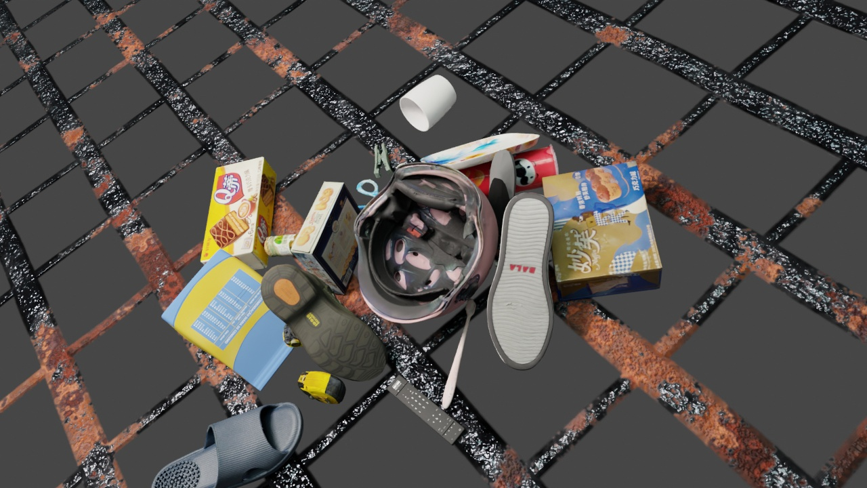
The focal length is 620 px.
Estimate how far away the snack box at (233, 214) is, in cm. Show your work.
Endpoints: (262, 157), (248, 265)
Physical span ≈ 21.4 cm
Span in pixels = √((262 − 248)² + (265 − 157)²) = 109 px
Distance = focal length × physical span / span in pixels = 620 × 21.4 / 109 = 121.7 cm
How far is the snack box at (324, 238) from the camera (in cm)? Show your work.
Endpoints: (336, 182), (336, 294)
Physical span ≈ 19.2 cm
Span in pixels = 294 − 182 = 112 px
Distance = focal length × physical span / span in pixels = 620 × 19.2 / 112 = 106.3 cm
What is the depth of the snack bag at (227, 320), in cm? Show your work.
Endpoints: (189, 281), (287, 356)
Physical span ≈ 21.2 cm
Span in pixels = √((287 − 189)² + (356 − 281)²) = 123 px
Distance = focal length × physical span / span in pixels = 620 × 21.2 / 123 = 106.9 cm
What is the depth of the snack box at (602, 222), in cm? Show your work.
Endpoints: (591, 168), (612, 294)
Physical span ≈ 20.4 cm
Span in pixels = √((612 − 591)² + (294 − 168)²) = 128 px
Distance = focal length × physical span / span in pixels = 620 × 20.4 / 128 = 98.8 cm
